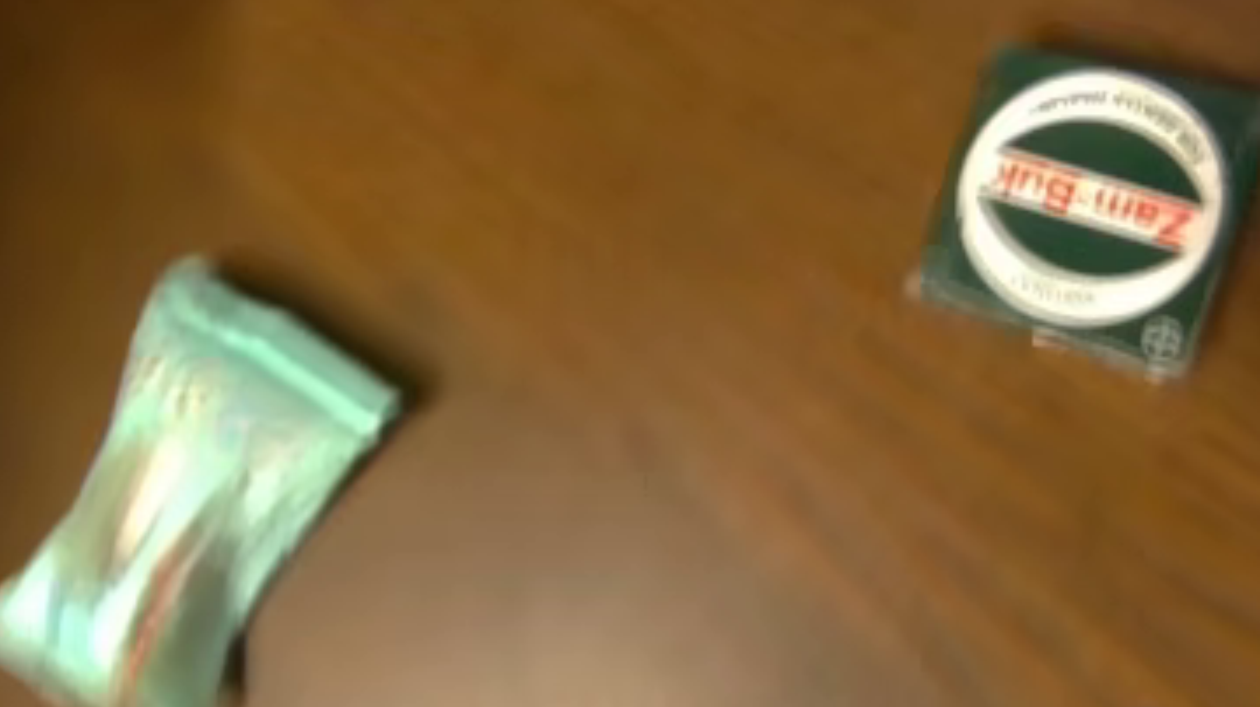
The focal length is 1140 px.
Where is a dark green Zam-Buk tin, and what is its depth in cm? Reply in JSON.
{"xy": [1111, 152], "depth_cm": 25.1}
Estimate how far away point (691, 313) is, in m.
0.299
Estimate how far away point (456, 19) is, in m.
0.322
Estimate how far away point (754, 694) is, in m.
0.290
